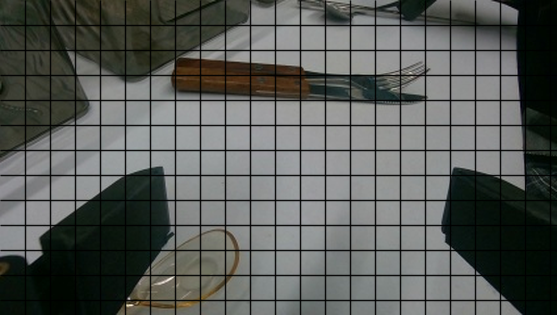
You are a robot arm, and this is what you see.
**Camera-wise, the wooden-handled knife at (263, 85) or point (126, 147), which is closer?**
point (126, 147)

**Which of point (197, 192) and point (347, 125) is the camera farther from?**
point (347, 125)

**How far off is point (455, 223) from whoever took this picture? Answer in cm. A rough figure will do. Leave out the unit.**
8

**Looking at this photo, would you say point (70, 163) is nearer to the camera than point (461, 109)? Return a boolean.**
True

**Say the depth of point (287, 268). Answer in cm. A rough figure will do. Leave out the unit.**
14

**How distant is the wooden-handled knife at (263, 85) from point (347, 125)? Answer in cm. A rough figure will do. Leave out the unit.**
7

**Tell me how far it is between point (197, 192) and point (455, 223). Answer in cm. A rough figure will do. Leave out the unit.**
12

